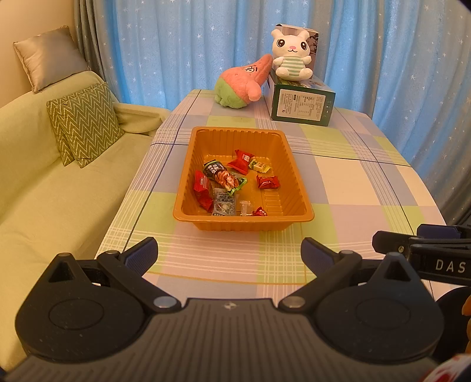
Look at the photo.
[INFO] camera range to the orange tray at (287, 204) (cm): 39.7
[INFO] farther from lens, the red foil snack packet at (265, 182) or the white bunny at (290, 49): white bunny
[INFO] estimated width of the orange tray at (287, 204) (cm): 21.3
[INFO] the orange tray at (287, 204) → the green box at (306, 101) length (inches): 15.9
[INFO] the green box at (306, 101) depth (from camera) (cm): 63.0
